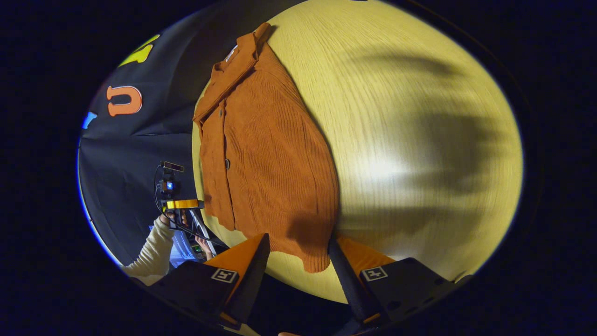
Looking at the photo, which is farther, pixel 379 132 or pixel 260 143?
pixel 260 143

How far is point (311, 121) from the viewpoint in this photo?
5.18 inches

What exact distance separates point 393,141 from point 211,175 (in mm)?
418

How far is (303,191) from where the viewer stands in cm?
14.3

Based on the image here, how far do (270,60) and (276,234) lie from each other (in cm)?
27.7

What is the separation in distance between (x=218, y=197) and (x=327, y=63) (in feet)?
1.257

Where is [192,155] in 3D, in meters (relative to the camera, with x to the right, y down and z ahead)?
(-0.571, -0.100, 0.653)

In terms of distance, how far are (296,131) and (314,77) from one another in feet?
0.236

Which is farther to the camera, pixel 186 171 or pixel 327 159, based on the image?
pixel 186 171

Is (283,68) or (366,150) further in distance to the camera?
(283,68)

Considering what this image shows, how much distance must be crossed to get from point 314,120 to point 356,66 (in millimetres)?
76

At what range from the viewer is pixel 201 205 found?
399 mm

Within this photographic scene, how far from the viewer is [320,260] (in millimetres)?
130

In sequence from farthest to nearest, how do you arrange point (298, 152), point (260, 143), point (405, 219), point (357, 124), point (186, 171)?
point (186, 171) → point (260, 143) → point (298, 152) → point (357, 124) → point (405, 219)

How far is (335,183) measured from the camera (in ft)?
0.402

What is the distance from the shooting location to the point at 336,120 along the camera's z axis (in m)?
0.121

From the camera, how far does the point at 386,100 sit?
0.088 m

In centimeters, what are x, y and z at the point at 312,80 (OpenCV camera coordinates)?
(1.4, -10.8, 13.1)

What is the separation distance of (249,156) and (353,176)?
149mm

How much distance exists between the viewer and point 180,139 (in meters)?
0.793

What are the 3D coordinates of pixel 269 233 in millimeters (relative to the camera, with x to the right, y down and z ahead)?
(-41, 94, 184)

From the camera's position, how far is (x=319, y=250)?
0.131 meters

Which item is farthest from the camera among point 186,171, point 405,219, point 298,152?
point 186,171
